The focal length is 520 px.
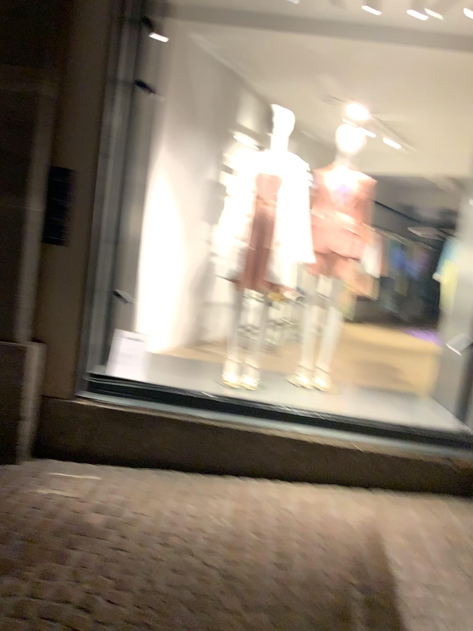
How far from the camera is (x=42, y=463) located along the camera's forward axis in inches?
121

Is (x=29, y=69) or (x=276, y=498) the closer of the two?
(x=276, y=498)

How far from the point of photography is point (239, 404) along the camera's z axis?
3334mm

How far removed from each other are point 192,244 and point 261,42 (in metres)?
1.96

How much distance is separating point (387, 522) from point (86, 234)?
2267mm

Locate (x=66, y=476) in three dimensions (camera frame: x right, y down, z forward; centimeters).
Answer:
(-95, 94, 293)

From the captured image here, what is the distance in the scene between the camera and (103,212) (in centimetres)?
310

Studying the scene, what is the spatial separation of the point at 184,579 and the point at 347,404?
6.06ft

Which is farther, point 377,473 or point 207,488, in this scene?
point 377,473

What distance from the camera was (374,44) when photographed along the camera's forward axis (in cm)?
392

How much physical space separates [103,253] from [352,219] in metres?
1.65

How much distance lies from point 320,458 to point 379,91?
10.2ft

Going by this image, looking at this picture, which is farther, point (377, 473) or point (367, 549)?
point (377, 473)

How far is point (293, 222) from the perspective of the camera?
3.44m

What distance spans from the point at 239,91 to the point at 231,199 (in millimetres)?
745

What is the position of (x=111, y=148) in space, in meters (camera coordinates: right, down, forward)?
(-0.75, -0.96, 3.12)

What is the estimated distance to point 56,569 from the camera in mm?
2125

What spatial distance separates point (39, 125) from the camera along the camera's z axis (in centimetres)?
295

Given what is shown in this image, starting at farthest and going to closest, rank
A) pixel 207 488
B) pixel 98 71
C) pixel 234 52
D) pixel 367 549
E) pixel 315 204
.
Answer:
pixel 234 52 > pixel 315 204 > pixel 98 71 > pixel 207 488 > pixel 367 549

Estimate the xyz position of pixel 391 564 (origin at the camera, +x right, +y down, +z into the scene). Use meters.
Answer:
(0.75, 1.22, 2.50)

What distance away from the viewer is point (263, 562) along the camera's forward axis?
2.28 metres

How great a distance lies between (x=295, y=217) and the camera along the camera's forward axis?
3439mm

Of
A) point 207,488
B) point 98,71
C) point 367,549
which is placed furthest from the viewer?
point 98,71
